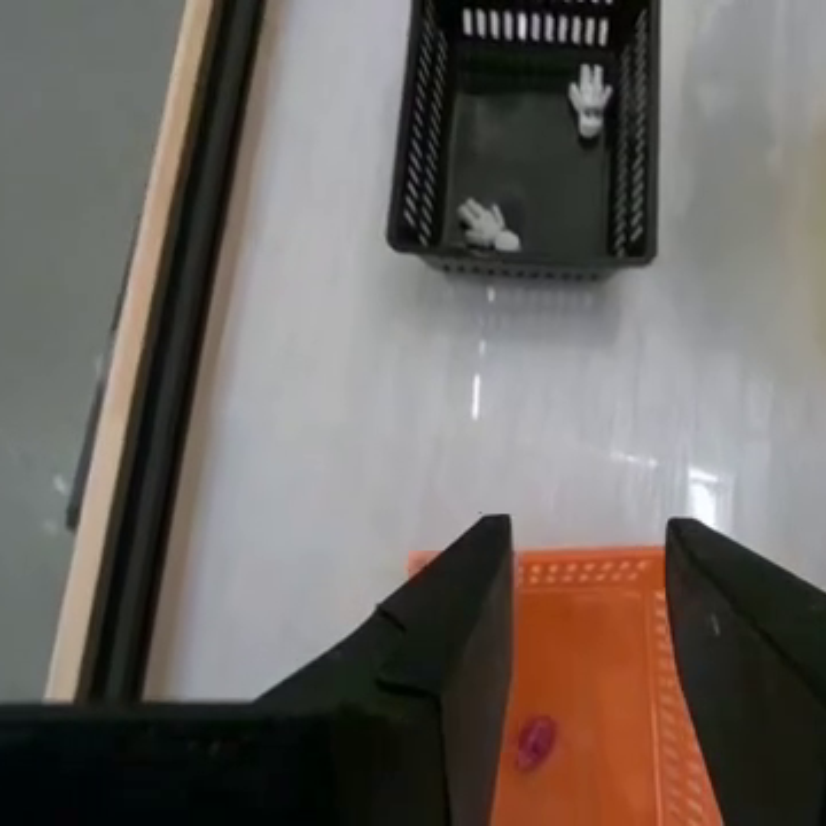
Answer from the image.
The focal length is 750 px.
**Question:** Tell me how far the end effector's fingertips are from the tiny white skeleton near <588, 92>. Answer in cm. Reply in plain English.
**Answer:** The distance from the fingertips to the tiny white skeleton near <588, 92> is 32 centimeters.

